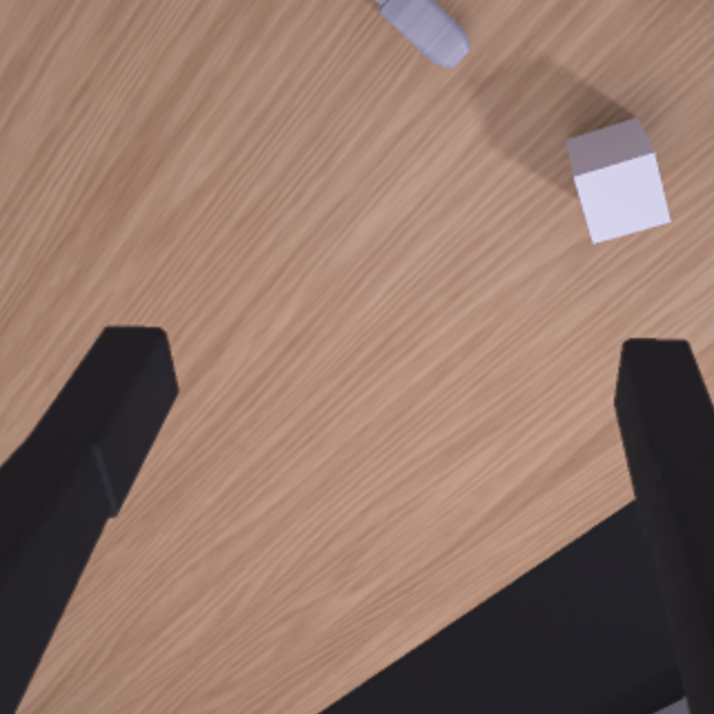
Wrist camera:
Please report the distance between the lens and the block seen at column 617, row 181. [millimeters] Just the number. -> 277
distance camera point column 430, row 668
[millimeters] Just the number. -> 1548
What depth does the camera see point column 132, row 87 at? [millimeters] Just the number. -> 320
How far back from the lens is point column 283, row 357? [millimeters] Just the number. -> 389
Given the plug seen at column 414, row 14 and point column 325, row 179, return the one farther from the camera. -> point column 325, row 179
